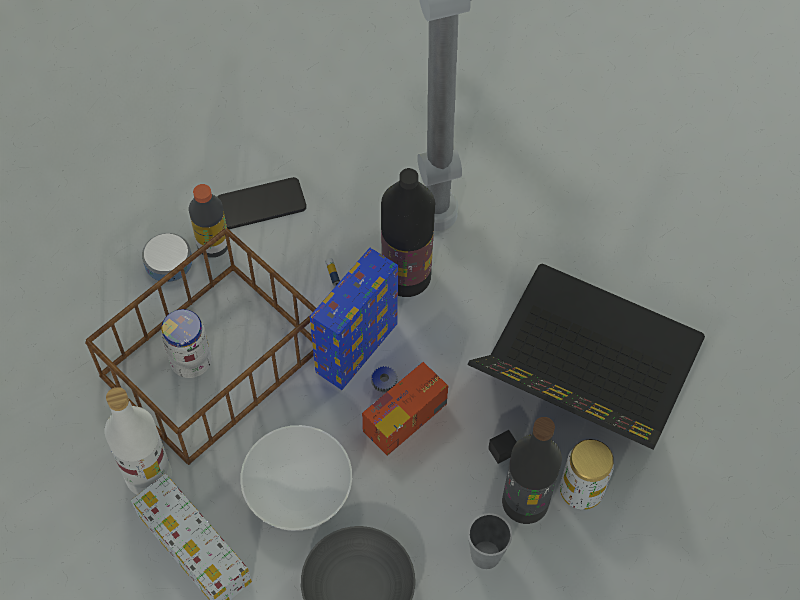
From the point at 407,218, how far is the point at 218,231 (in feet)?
1.230

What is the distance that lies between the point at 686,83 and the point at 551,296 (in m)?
0.559

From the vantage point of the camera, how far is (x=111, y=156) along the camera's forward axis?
251.9 centimetres

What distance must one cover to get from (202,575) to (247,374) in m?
0.321

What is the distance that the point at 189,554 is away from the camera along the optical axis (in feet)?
6.804

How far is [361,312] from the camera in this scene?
2149mm

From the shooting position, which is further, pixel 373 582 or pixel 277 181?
pixel 277 181

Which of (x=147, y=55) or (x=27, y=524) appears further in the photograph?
(x=147, y=55)

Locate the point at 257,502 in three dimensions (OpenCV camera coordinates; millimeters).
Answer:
(-227, 323, 2163)

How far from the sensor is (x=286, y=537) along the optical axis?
2163mm

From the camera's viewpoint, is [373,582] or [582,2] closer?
[373,582]

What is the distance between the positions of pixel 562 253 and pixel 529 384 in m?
0.370

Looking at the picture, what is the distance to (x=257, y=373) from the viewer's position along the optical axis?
90.70 inches

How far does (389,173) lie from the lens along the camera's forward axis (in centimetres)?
250.6

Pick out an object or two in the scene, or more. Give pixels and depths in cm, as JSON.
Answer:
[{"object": "cup", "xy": [488, 539], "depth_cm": 215.2}, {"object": "jar", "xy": [586, 474], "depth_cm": 207.8}]

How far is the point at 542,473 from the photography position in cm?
200.6

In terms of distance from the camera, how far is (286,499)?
2190 mm

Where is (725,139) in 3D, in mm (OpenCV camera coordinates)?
(612, -302, 2550)
